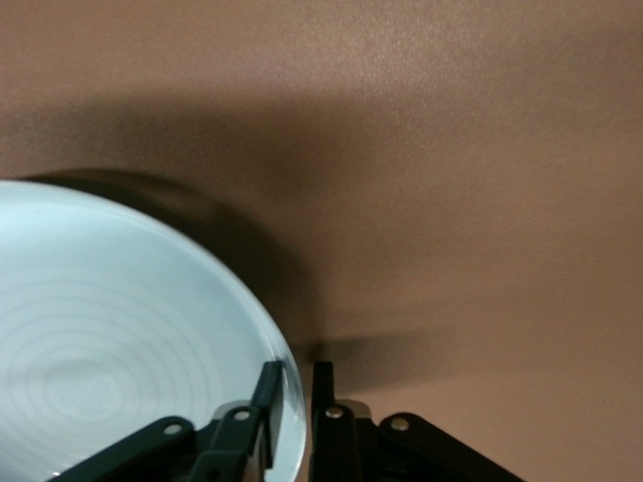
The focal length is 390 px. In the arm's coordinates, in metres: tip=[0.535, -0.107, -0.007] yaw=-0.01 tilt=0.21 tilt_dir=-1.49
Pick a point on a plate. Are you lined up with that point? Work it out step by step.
Plate: at (131, 328)
Going straight down, the gripper lands at: (298, 384)
Offset right in the picture ~ -0.064 m
Offset up in the picture ~ 0.029 m
Picture right, in the arm's axes = (cos(yaw), sin(yaw)) = (cos(-0.01), sin(-0.01)) = (1.000, -0.010)
Picture up, in the arm's axes = (-sin(yaw), cos(yaw)) = (0.010, 1.000)
Move = offset right * picture right + offset up * picture up = -0.064 * (1.000, -0.010) + 0.029 * (0.010, 1.000) = (-0.064, 0.030) m
Goal = tip + move = (0.535, -0.107) + (-0.064, 0.030) = (0.471, -0.077) m
Length of the move = sqrt((-0.064)**2 + 0.030**2) = 0.071 m
Lined up (within 0.02 m)? 0.071 >= 0.02, so no
